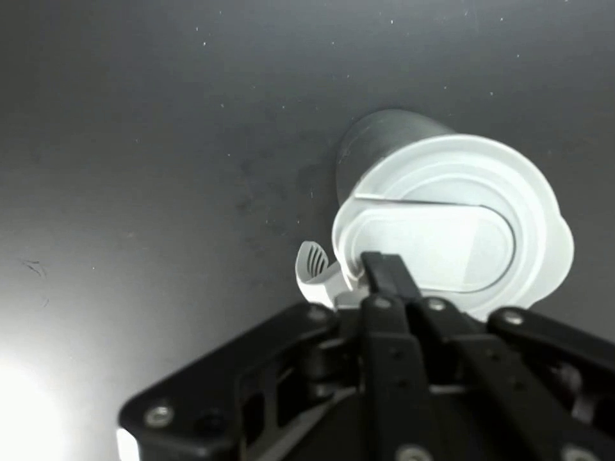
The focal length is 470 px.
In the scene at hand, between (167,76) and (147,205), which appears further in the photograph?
(147,205)

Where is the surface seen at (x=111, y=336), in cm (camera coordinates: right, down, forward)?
(-20.5, 11.1, 48.9)

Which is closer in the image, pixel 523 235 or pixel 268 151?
pixel 523 235

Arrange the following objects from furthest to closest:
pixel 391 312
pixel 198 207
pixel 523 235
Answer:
1. pixel 198 207
2. pixel 523 235
3. pixel 391 312

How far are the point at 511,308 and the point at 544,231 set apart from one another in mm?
69

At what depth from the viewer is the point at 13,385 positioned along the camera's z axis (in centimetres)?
51.5

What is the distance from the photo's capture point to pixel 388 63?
0.397 m

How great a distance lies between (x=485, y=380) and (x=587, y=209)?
0.395 metres

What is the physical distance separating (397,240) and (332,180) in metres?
0.252

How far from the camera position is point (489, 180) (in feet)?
0.579

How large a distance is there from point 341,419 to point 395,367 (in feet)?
0.049

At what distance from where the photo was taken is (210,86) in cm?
41.1

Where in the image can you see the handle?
(318, 285)

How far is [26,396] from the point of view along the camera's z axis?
51.8cm

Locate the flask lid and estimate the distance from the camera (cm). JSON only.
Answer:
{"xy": [443, 239], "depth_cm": 18.1}

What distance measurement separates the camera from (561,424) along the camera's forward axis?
7.7 cm

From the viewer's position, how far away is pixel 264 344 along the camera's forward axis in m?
0.107

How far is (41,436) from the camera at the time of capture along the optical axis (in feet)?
1.745

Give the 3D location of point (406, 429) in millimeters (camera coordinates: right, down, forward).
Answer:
(16, 31, 74)
